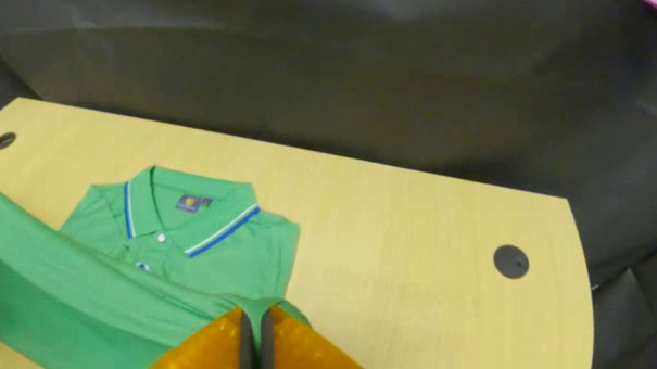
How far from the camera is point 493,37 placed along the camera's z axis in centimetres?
33.2

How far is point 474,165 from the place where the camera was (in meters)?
0.478

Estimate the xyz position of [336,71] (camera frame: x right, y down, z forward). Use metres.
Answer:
(0.014, -0.157, 0.411)

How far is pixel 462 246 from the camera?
1.325 ft

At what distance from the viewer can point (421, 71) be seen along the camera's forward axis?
1.268 feet

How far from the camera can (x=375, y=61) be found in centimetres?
39.0

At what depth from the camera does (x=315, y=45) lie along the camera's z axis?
1.274ft

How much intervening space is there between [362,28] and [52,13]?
1.671ft

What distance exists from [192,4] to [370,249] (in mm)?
406

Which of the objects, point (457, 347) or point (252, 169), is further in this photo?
point (252, 169)

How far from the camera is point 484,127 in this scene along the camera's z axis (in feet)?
1.398

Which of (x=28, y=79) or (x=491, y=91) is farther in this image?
(x=28, y=79)

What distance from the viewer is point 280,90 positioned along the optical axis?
0.449 metres

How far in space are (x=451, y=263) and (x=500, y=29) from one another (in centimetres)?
30.2

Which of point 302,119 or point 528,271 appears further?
point 302,119

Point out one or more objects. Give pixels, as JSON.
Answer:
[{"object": "shirt", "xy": [47, 293]}]

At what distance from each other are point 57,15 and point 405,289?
687 mm

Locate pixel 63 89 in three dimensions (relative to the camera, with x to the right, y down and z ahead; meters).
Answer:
(-0.501, -0.206, 0.506)
